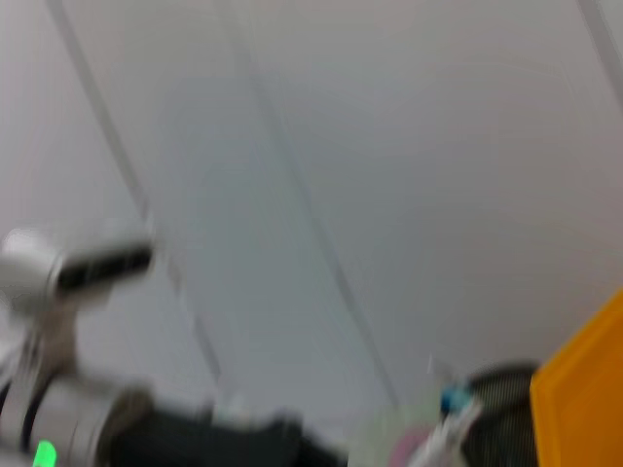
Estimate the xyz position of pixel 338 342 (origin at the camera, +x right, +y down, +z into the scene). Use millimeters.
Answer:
(28, 152, 828)

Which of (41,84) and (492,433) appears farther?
(41,84)

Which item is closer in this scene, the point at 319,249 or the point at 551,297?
the point at 551,297

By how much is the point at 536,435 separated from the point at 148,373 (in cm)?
78.5

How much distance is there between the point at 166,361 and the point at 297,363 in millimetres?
274

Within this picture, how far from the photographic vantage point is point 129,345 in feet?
3.32

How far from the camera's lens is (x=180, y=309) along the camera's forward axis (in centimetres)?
108.2

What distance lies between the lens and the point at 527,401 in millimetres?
420

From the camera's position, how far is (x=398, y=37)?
0.61 meters

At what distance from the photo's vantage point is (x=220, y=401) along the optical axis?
108.9 cm

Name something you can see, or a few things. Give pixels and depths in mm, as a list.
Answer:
- dark round container [498,410]: 429 mm

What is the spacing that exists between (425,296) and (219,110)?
0.39 meters

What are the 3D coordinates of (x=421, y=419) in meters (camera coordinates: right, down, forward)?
(0.114, 0.204, 0.655)

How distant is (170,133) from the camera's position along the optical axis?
0.94 meters

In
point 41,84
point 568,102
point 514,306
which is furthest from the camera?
point 41,84

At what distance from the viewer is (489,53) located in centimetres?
55.0

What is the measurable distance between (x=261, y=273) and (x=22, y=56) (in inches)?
22.07

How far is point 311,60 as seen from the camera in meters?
0.69
